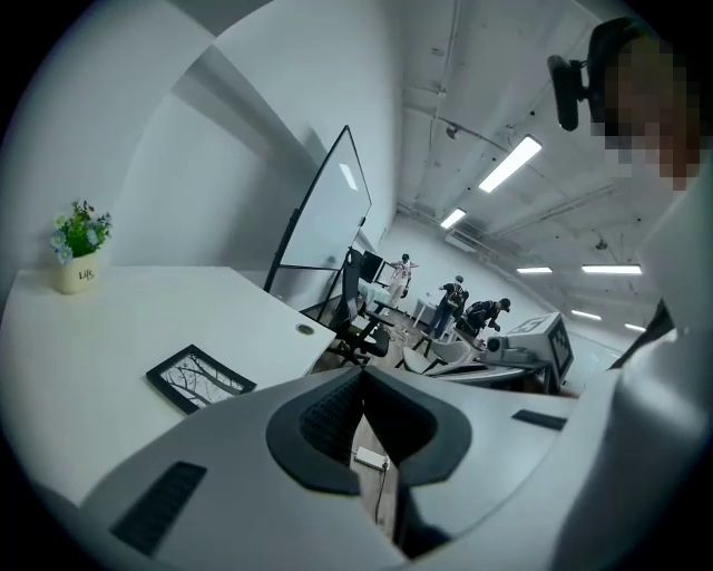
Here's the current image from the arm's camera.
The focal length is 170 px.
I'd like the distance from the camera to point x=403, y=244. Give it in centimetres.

487.2 centimetres, roughly.

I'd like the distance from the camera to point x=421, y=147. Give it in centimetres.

225.9 centimetres, roughly.

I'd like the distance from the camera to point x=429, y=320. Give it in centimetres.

469.6 centimetres, roughly.

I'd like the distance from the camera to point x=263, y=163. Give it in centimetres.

73.8 centimetres, roughly.

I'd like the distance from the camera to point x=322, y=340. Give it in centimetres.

53.4 centimetres, roughly.

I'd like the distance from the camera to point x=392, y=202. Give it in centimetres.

394.8 centimetres, roughly.

